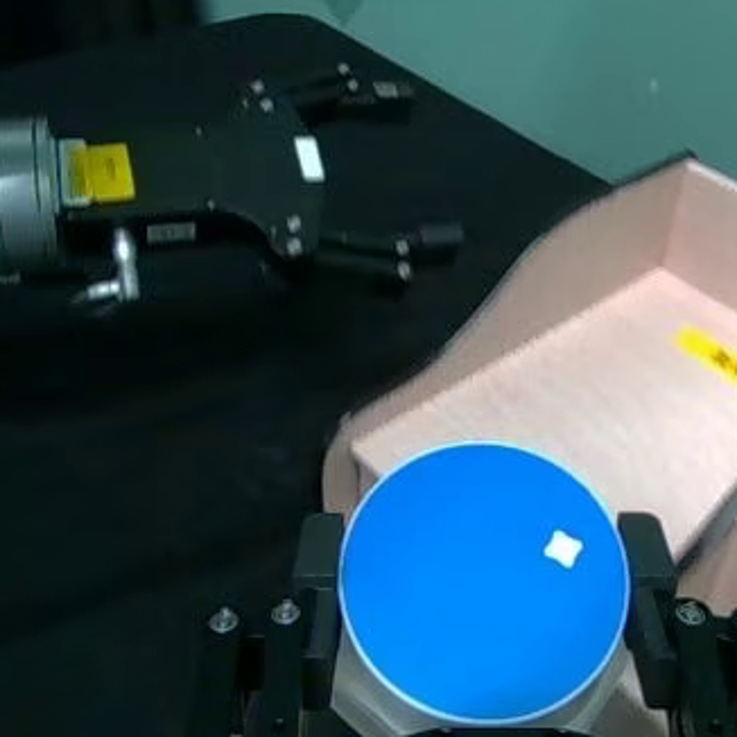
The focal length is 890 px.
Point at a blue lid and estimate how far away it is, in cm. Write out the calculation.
Pixel: (482, 561)
Edges: (342, 584), (627, 584)
Apparent size = 627 - 342 = 285 px
True size ~ 4.7 cm
Depth = focal length * true size / apparent size = 890 * 4.7 / 285 = 14.7 cm
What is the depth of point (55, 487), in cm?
38.3
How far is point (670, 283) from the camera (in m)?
0.386
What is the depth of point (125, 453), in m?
0.400
